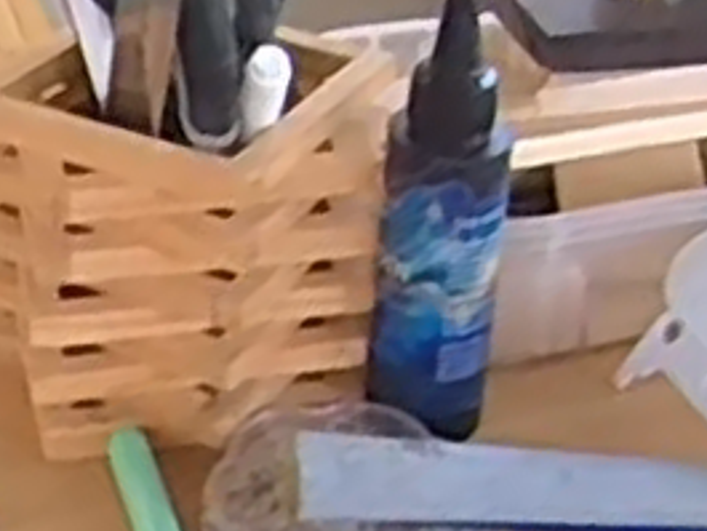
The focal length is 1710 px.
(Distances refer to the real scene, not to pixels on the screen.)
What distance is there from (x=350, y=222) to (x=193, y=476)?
0.09m

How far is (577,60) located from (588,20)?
0.137ft

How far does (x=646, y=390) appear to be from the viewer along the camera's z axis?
0.56 m

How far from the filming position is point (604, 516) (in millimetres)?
496

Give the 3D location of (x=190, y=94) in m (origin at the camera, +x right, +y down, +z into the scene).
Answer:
(-0.045, -0.047, 0.473)

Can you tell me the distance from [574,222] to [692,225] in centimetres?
4.9

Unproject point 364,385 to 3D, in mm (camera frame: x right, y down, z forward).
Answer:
(4, 38, 541)

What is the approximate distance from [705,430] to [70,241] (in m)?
0.20

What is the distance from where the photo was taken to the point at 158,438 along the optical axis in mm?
522

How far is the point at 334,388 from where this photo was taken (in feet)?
1.78

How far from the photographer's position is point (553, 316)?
1.867 ft

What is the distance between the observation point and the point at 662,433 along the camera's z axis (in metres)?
0.54

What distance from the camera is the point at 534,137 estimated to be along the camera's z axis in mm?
583

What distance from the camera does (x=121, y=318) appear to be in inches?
20.04

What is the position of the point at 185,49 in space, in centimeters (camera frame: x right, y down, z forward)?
(-4.5, -5.8, 46.1)

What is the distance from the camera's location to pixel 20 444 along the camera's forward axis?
522 millimetres
